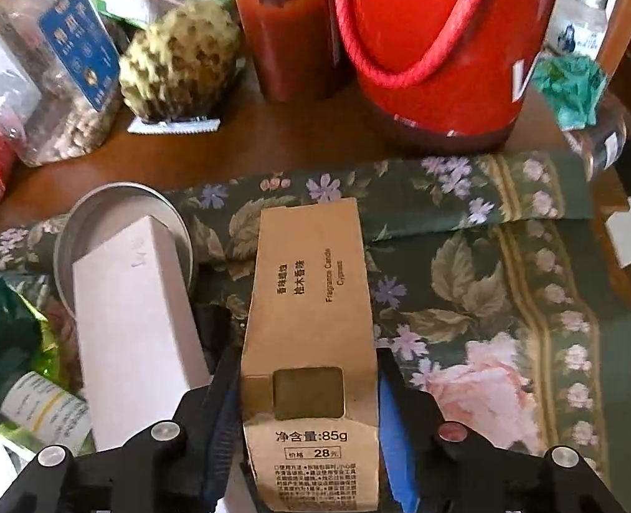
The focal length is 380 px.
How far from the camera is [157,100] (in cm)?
19.3

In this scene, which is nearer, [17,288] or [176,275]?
[176,275]

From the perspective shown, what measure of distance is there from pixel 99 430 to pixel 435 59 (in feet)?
0.621

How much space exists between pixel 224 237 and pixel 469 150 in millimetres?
131

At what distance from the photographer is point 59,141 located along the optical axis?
22.4 cm

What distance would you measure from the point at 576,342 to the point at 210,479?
0.528 feet

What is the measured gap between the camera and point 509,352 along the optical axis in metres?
0.147

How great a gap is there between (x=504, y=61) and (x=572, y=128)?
13.67 inches

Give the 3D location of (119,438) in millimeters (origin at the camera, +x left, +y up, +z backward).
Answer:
(68, -64, -111)

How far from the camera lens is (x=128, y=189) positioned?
0.515ft

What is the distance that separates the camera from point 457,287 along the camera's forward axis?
162 mm

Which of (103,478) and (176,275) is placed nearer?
(103,478)

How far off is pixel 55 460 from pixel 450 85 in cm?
18.5

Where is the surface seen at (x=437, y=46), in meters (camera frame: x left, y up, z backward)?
(-0.047, 0.080, -0.126)

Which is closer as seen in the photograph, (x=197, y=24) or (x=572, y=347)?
(x=572, y=347)

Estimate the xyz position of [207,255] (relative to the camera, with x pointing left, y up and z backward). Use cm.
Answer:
(5.1, 0.1, -17.8)

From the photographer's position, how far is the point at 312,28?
7.22 inches

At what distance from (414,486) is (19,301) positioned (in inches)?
7.48

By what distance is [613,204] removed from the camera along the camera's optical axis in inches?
18.30

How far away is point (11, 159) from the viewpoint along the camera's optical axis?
22.6 cm

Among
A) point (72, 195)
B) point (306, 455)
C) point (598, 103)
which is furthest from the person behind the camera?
point (598, 103)

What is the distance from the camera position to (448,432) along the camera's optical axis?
0.248ft

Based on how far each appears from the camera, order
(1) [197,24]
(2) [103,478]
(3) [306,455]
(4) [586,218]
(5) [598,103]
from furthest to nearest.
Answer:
1. (5) [598,103]
2. (1) [197,24]
3. (4) [586,218]
4. (3) [306,455]
5. (2) [103,478]
